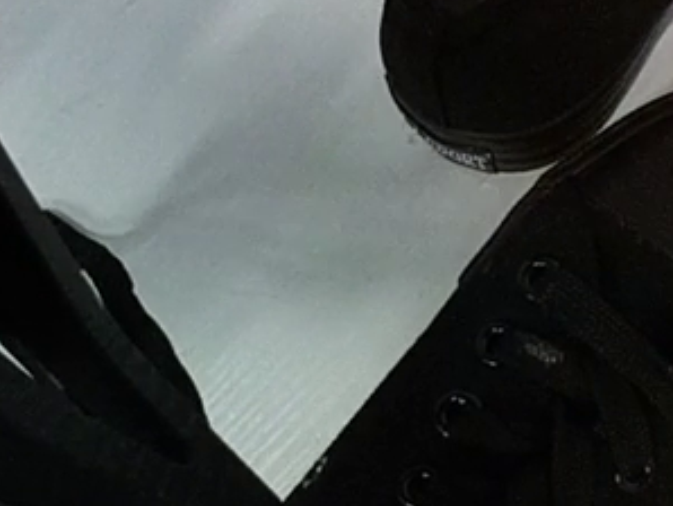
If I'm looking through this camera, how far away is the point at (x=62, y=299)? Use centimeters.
9.8 centimeters

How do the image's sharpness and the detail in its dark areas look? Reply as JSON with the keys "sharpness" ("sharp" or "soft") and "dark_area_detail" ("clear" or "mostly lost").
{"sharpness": "soft", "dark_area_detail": "mostly lost"}

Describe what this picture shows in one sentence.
Black shoes, one with laces and metal-rimmed eyelets, rest on a pale whitish surface, with dark gripper parts at the left edge.

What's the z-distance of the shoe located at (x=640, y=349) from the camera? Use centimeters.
14.7 centimeters

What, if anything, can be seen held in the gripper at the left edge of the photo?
nothing that can be seen

